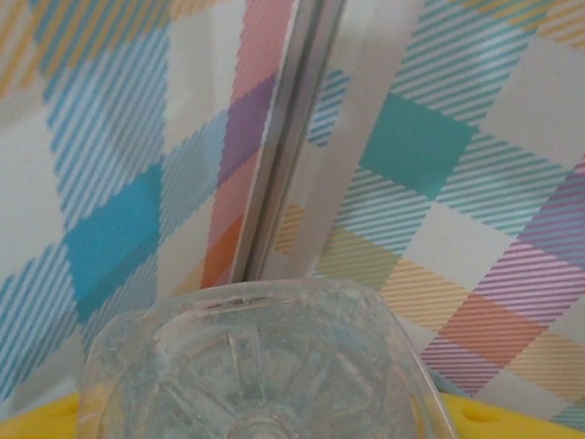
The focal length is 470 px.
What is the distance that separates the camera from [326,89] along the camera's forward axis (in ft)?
1.54

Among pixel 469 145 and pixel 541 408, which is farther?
pixel 541 408

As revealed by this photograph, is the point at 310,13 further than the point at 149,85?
Yes

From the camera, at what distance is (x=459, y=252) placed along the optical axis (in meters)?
0.51

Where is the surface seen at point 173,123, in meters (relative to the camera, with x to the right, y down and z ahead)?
(-0.075, -0.060, 0.293)

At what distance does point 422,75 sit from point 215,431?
16.01 inches

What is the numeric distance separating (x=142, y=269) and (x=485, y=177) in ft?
1.06

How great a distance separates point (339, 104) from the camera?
472 millimetres

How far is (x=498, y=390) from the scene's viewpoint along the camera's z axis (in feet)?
1.96

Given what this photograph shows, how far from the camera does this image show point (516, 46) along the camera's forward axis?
0.38 m

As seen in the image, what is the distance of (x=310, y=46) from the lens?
16.56 inches

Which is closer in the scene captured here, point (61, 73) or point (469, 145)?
point (61, 73)

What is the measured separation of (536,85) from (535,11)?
0.187 ft

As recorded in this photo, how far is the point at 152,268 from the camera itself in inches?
14.49

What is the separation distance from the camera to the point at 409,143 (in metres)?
0.47

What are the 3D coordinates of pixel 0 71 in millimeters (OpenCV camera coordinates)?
(-102, -52, 160)

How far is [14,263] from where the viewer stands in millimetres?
211

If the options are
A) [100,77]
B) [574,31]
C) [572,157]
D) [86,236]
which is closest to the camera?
[100,77]

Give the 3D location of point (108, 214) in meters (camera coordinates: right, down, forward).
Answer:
(-0.108, -0.003, 0.270)

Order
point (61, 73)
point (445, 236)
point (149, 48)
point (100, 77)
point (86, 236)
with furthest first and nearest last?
1. point (445, 236)
2. point (86, 236)
3. point (149, 48)
4. point (100, 77)
5. point (61, 73)

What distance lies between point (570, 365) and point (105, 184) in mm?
536

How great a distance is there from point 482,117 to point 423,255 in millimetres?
171

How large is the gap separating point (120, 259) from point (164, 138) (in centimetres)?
8.8
